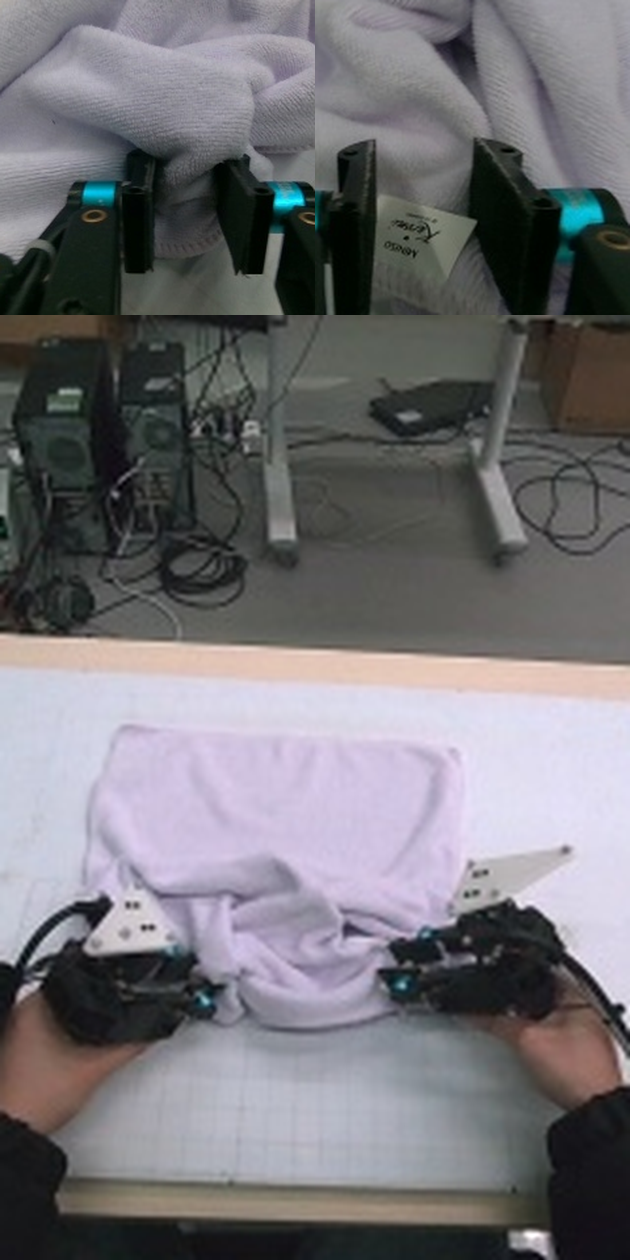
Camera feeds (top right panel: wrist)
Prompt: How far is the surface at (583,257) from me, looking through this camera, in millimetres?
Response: 72 millimetres.

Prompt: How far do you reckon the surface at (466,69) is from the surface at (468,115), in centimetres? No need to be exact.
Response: 4 centimetres.

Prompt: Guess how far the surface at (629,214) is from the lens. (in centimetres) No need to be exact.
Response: 13 centimetres.

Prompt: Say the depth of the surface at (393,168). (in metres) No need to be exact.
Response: 0.12 metres.

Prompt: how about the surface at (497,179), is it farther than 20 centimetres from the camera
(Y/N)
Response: N.

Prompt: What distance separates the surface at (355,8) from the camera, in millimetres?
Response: 144 millimetres.

